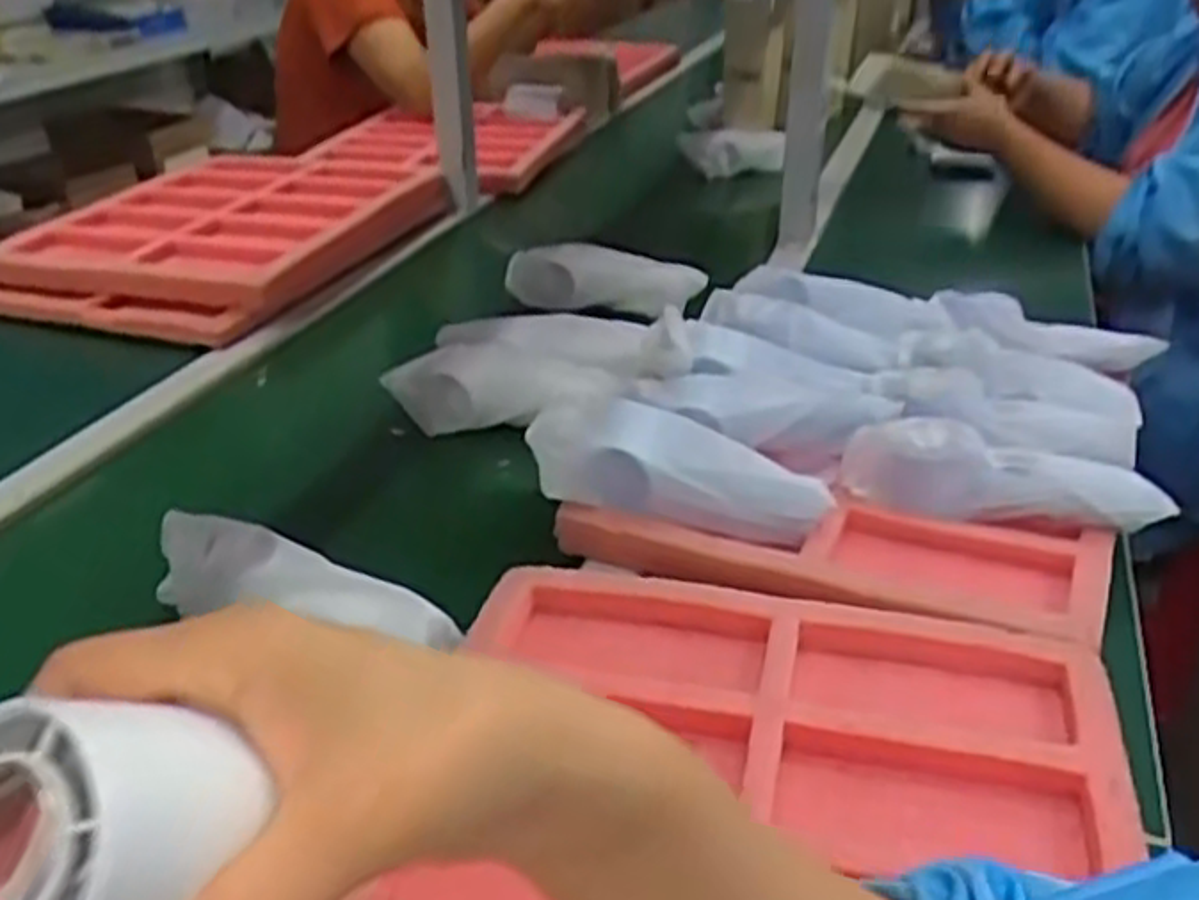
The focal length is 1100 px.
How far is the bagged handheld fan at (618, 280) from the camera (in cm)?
113.7
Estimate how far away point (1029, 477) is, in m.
0.69
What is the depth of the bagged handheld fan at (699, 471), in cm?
71.5
